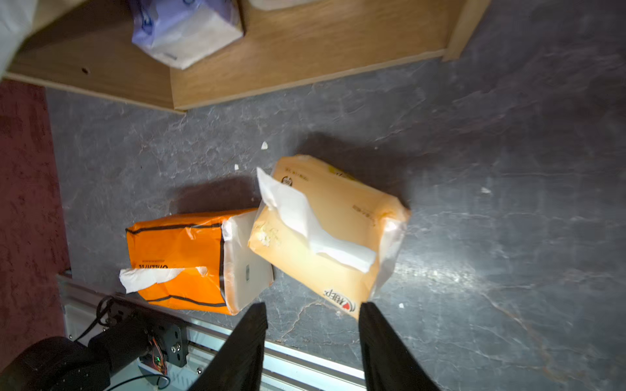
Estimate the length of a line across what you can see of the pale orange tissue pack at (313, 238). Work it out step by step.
Real size ~ 9.9 cm
Edge pixels: (290, 275), (352, 178)
Size in the image = sqrt((352 - 290)**2 + (275 - 178)**2) = 115 px
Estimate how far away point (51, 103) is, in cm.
43.6
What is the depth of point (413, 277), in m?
0.211
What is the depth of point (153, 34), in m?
0.206
